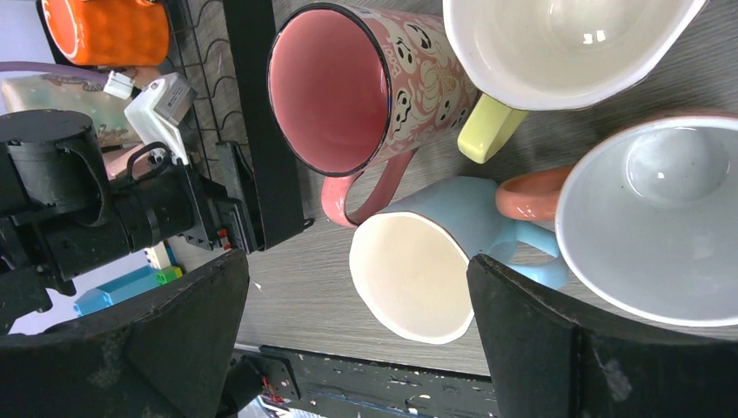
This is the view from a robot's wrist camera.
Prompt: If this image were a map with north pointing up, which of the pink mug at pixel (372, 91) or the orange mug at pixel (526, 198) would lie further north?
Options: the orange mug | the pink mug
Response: the pink mug

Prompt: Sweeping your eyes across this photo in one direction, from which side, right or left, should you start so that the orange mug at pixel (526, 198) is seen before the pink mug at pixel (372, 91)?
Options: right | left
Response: right

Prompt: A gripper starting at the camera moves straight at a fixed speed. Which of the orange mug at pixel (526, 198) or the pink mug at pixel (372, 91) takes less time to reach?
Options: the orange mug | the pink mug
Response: the orange mug

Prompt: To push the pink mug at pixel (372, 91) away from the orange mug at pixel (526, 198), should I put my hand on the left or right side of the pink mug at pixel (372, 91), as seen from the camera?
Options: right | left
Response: right

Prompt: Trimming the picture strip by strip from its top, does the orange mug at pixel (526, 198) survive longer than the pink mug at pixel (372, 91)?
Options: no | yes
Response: yes

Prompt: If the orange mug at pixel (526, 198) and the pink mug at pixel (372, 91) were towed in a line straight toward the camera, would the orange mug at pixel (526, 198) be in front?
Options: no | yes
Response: yes

